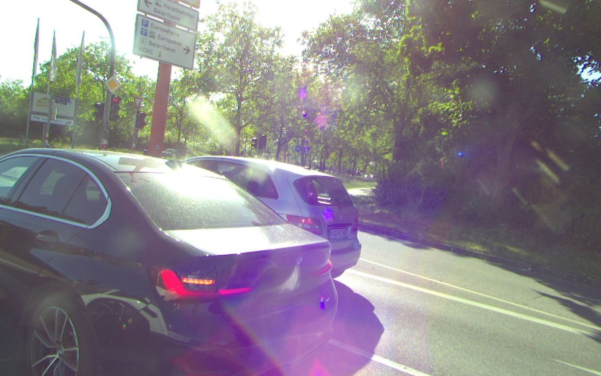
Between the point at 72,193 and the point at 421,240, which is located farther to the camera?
the point at 421,240

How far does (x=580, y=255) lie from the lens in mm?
11139

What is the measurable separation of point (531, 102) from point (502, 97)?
0.82 metres

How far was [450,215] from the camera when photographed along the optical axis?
48.7 ft

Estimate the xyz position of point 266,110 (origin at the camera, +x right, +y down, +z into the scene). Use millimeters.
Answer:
(-2573, -5707, 32514)

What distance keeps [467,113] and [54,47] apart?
35.9 metres

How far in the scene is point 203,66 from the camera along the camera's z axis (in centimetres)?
3377

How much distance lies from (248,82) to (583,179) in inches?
963

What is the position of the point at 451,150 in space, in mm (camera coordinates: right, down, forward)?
(6638, -1578, 18573)

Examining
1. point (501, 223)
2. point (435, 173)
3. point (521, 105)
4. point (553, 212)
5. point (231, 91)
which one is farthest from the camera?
point (231, 91)

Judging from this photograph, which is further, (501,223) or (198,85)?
(198,85)

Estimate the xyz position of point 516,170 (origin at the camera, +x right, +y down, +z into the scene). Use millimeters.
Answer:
(8047, -645, 15744)

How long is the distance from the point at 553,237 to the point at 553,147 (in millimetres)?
5218

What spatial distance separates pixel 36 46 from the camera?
33162 millimetres

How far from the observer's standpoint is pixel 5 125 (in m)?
60.7

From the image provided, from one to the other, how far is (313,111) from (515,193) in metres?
18.5

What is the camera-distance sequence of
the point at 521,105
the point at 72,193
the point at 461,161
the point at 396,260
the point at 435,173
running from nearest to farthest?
the point at 72,193
the point at 396,260
the point at 521,105
the point at 435,173
the point at 461,161

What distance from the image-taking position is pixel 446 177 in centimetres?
1551

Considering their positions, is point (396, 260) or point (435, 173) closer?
point (396, 260)

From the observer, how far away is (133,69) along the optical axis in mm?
39392

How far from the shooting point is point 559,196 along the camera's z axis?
12990mm

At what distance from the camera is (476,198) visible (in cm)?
1422

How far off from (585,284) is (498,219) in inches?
186
